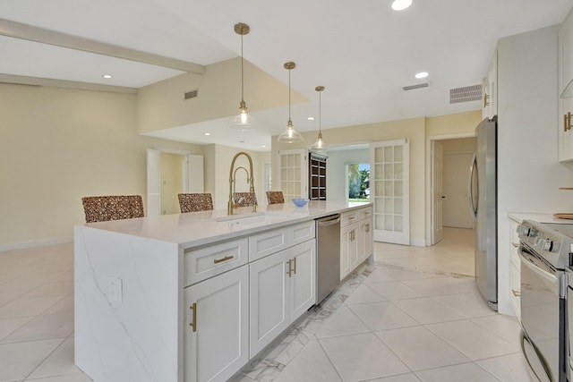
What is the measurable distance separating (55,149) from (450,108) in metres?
7.17

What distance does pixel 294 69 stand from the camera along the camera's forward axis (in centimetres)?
303

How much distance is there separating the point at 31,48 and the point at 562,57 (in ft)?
20.2

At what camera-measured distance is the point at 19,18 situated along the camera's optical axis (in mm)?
3250

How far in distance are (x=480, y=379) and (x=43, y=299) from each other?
3628 mm

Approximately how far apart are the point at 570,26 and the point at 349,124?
3602mm

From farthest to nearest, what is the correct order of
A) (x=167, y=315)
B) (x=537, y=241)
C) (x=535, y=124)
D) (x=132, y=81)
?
(x=132, y=81), (x=535, y=124), (x=537, y=241), (x=167, y=315)

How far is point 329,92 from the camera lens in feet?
12.1

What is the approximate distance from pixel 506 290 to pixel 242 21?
3.17 m

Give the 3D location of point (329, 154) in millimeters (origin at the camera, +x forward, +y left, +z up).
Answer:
(9156, -1500, 1268)

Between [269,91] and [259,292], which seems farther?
[269,91]

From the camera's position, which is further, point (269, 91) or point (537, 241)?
point (269, 91)

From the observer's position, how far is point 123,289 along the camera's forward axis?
1292 millimetres

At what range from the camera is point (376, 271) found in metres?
3.41

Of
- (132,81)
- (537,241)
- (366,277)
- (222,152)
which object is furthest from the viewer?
(222,152)

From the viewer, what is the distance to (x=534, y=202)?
7.14 ft

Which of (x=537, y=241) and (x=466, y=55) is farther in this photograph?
(x=466, y=55)

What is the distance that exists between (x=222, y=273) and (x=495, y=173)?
95.5 inches

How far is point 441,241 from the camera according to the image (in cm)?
522

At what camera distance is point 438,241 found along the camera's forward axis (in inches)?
204

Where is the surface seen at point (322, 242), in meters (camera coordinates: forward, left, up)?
(2.34, -0.32, -0.46)

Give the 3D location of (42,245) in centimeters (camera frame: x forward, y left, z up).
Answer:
(495, 455, -102)

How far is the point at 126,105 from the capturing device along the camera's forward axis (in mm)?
6094
